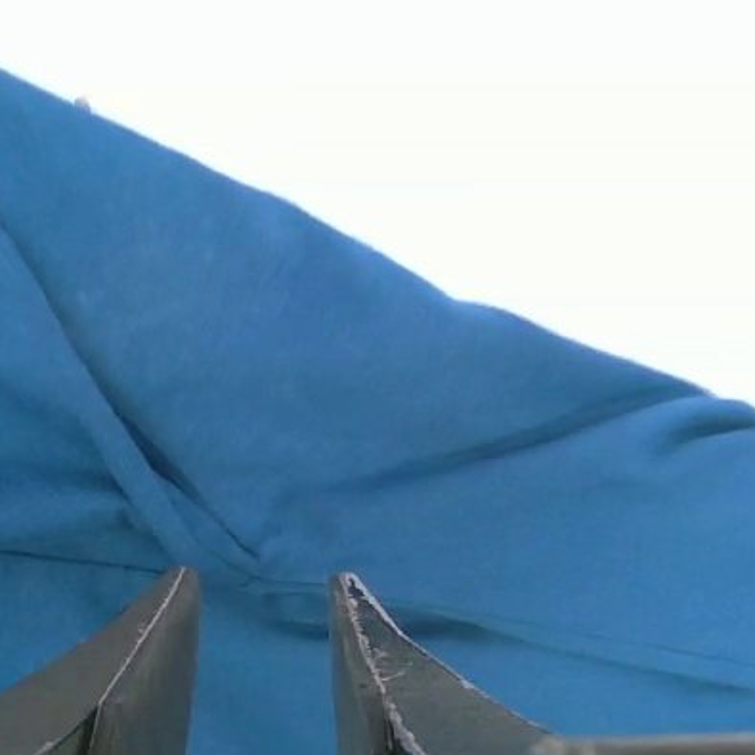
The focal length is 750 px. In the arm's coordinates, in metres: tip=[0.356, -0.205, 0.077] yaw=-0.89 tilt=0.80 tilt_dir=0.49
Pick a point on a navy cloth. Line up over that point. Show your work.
Navy cloth: pixel (12, 364)
Where the gripper would land: (229, 541)
Error right in the image: about -0.056 m
Error up in the image: about 0.048 m
Image right, in the arm's axes = (cos(yaw), sin(yaw)) = (cos(-0.89), sin(-0.89)) = (0.629, -0.777)
Image up, in the arm's axes = (-sin(yaw), cos(yaw)) = (0.777, 0.629)
Move = error right * image right + error up * image up = -0.056 * (0.629, -0.777) + 0.048 * (0.777, 0.629) = (0.002, 0.074) m
Target = tip + move = (0.356, -0.205) + (0.002, 0.074) = (0.358, -0.131) m
Distance to move = sqrt(0.002^2 + 0.074^2) = 0.074 m
Lined up already (within 0.02 m)? 0.074 >= 0.02, so no
